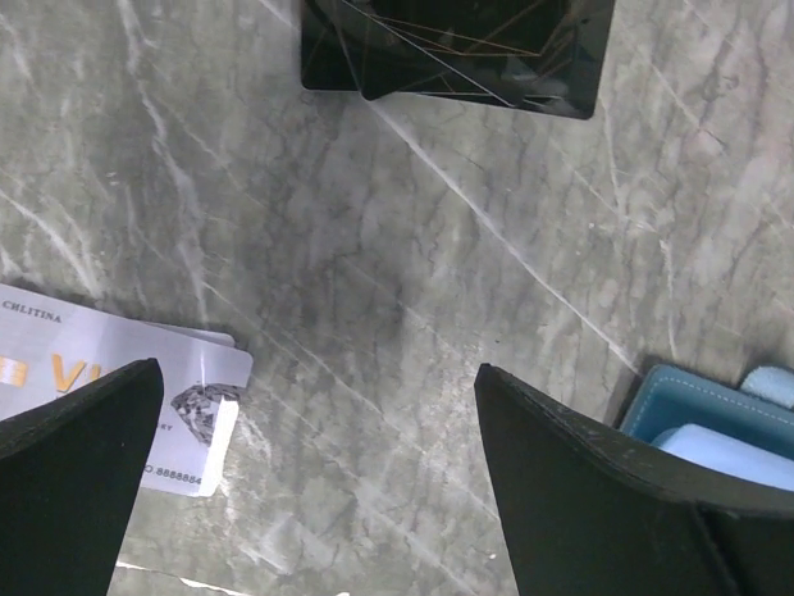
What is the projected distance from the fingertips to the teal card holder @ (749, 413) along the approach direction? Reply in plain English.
0.8 inches from the fingertips.

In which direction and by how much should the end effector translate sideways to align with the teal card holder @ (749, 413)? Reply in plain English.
Best guess: 6.2 inches to the right.

